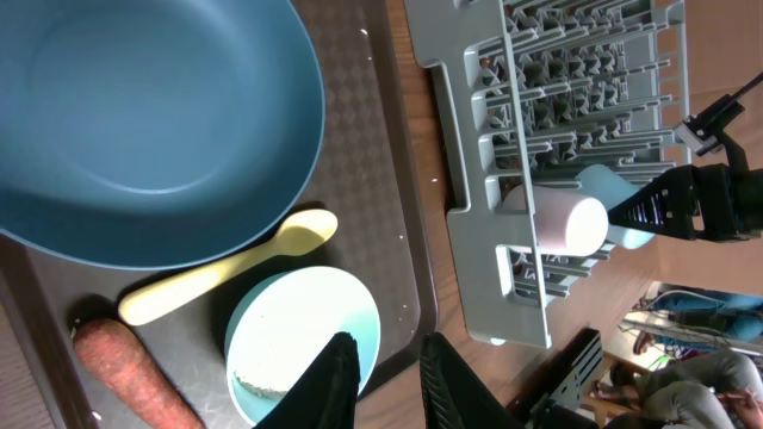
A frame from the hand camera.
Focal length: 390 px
1. Drag the blue plate seen at [162, 106] horizontally toward the nearest side edge of the frame. Which of its sides is at the front, right or left?
left
2. Drag the blue plate seen at [162, 106] horizontally toward the nearest side edge of the frame. Which of its sides is at the back, left or right?
right
